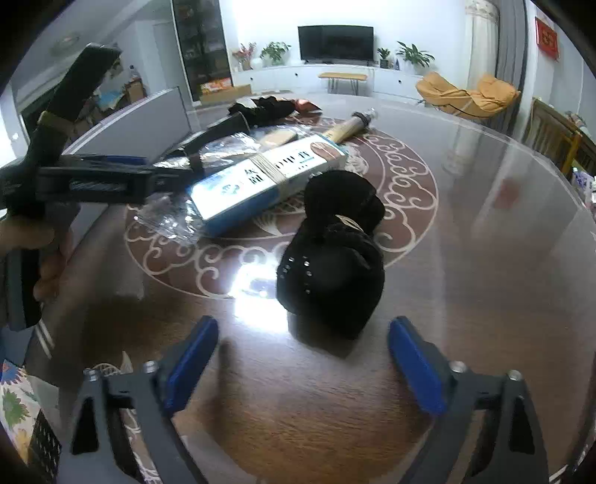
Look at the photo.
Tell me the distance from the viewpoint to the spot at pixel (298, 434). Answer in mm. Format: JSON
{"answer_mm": 83}
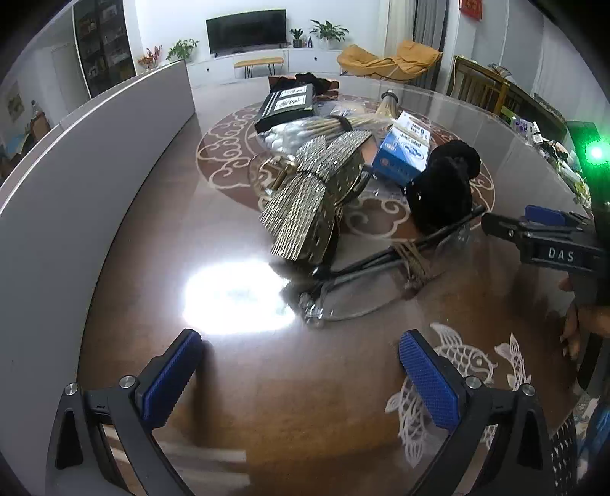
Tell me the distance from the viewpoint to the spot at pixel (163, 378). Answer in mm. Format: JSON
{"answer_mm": 70}
